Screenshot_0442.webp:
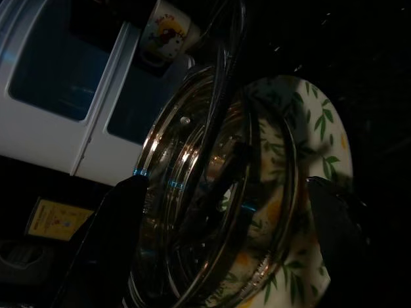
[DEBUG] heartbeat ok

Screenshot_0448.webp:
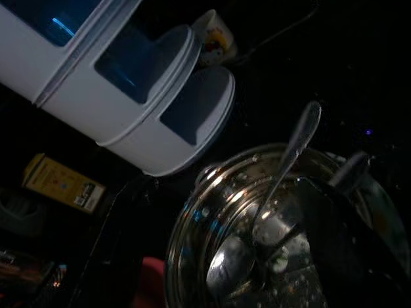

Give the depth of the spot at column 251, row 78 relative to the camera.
44.3 centimeters
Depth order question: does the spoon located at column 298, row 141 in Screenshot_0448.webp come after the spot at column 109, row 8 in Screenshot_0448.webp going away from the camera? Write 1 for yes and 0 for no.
0
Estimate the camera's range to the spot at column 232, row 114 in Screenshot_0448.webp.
42.7 centimeters
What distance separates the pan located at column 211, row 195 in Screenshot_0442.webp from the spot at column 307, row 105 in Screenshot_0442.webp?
8.1 centimeters
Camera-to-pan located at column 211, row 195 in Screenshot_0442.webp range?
13.4 centimeters
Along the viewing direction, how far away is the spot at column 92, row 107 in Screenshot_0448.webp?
34.0 centimeters
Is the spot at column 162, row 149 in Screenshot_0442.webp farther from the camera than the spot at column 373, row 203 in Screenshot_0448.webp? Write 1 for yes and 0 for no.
1
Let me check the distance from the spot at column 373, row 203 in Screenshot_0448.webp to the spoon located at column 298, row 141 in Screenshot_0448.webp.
6.8 centimeters
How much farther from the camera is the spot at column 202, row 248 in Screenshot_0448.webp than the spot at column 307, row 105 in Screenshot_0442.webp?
12.0 centimeters
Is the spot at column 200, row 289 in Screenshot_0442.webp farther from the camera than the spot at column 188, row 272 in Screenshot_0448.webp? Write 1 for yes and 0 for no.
0
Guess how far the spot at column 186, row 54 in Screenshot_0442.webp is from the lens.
42.1 centimeters
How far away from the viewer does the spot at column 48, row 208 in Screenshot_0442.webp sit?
51.4 centimeters
